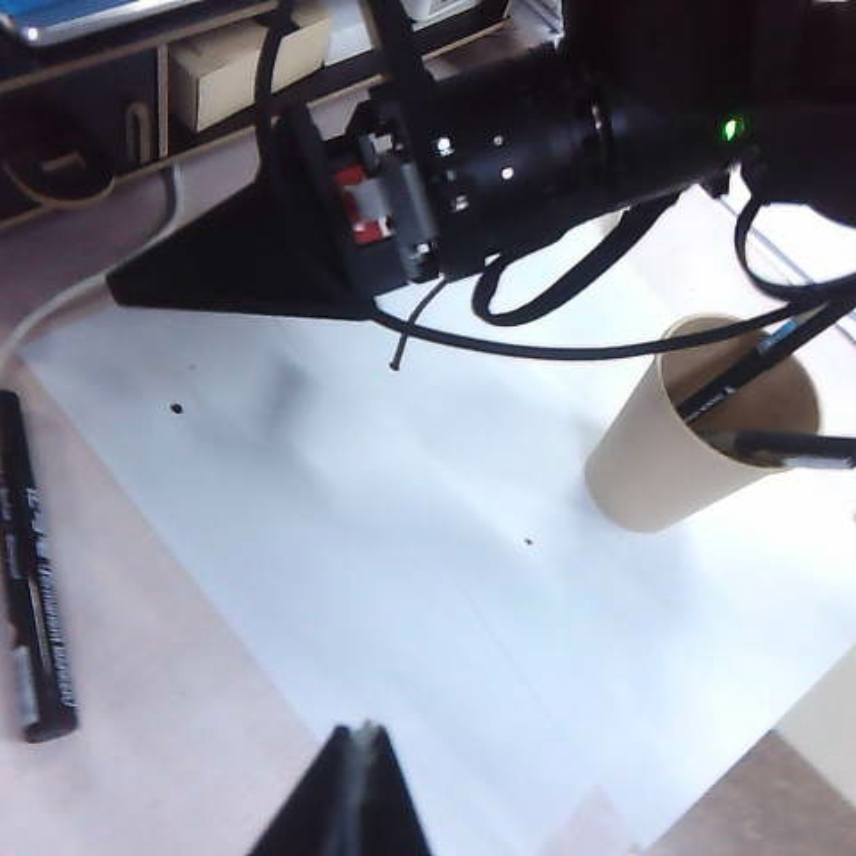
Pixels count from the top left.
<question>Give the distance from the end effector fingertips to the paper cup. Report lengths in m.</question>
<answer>0.269</answer>
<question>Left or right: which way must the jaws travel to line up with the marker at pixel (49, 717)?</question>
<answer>left</answer>
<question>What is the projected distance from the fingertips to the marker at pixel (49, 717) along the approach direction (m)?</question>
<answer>0.129</answer>
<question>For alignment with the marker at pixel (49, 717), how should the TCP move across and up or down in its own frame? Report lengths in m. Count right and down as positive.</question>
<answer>(-0.126, 0.140)</answer>
